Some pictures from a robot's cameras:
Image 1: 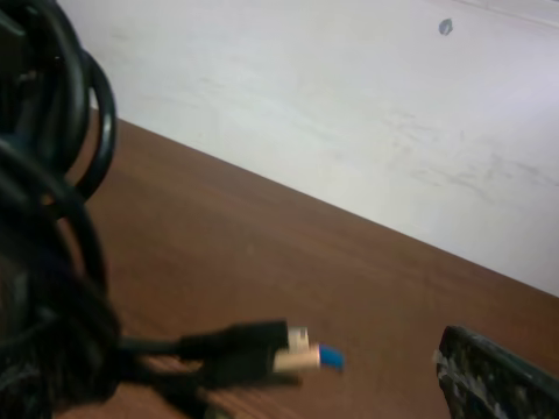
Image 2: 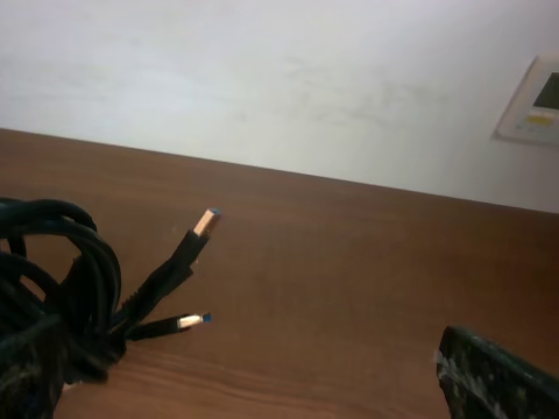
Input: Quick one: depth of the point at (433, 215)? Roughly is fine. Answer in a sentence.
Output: The point at (433, 215) sits 67 centimetres from the camera.
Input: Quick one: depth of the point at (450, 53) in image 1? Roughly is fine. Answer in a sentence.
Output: From the look of it, the point at (450, 53) in image 1 is 53 centimetres from the camera.
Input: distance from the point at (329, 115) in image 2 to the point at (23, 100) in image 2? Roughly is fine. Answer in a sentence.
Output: The point at (23, 100) in image 2 lies at a distance from the point at (329, 115) in image 2 of about 54 centimetres.
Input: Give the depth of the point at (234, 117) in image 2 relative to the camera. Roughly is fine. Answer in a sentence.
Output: The point at (234, 117) in image 2 sits 64 centimetres from the camera.
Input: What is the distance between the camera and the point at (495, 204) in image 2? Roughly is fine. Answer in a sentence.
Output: The depth at the point at (495, 204) in image 2 is 72 centimetres.
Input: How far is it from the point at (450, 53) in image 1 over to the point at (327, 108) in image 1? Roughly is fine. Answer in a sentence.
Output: The estimated distance from the point at (327, 108) in image 1 to the point at (450, 53) in image 1 is 19 centimetres.
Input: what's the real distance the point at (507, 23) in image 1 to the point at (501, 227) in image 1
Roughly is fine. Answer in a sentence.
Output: Measured point to point, the point at (507, 23) in image 1 and the point at (501, 227) in image 1 are 31 centimetres apart.
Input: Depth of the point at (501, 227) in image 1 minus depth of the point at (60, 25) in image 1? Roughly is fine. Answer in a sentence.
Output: The distance from the camera to the point at (501, 227) in image 1 exceeds that to the point at (60, 25) in image 1 by 53 centimetres.
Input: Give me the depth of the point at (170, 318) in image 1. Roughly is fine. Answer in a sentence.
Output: The distance between the lens and the point at (170, 318) in image 1 is 45 centimetres.
